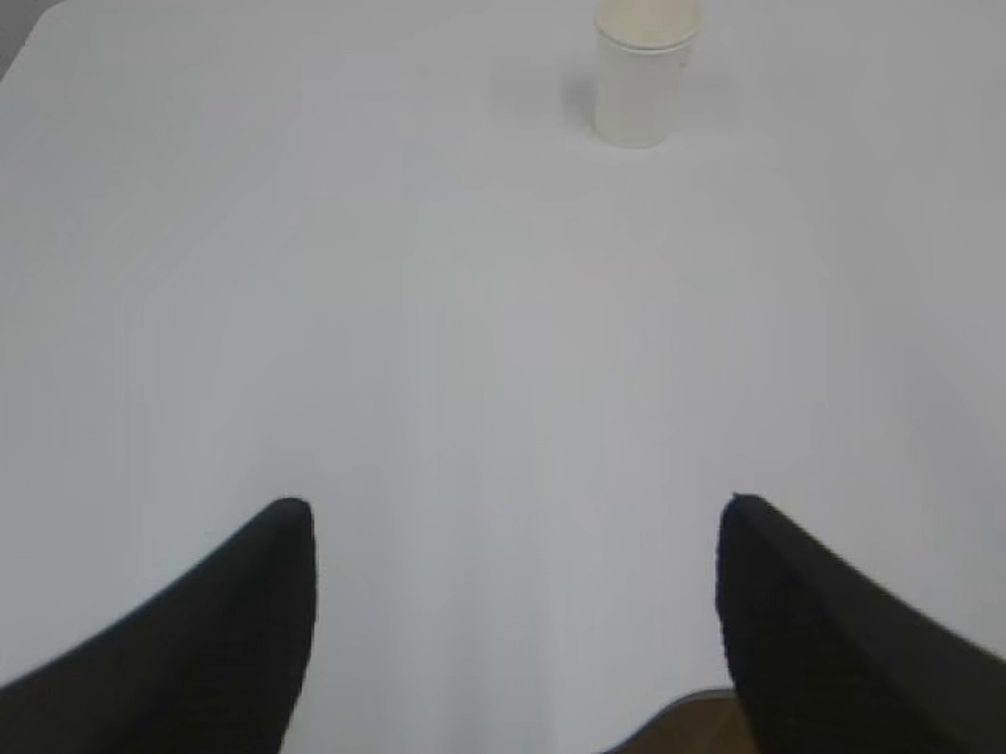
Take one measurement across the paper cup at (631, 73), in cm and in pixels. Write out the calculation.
Physical size ≈ 5.5 cm
Opposite edges: (597, 72), (682, 75)
Size in the image = √((682 − 597)² + (75 − 72)²) = 85 px
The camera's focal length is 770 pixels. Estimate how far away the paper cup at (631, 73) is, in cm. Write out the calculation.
Distance = focal length × physical size ÷ size in the image = 770 × 5.5 ÷ 85 = 49.8 cm
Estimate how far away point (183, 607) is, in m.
0.083
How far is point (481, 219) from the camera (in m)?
0.502
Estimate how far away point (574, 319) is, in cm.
45.0
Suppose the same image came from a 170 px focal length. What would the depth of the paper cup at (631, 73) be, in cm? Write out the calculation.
Distance = focal length × physical size ÷ size in the image = 170 × 5.5 ÷ 85 = 11.0 cm
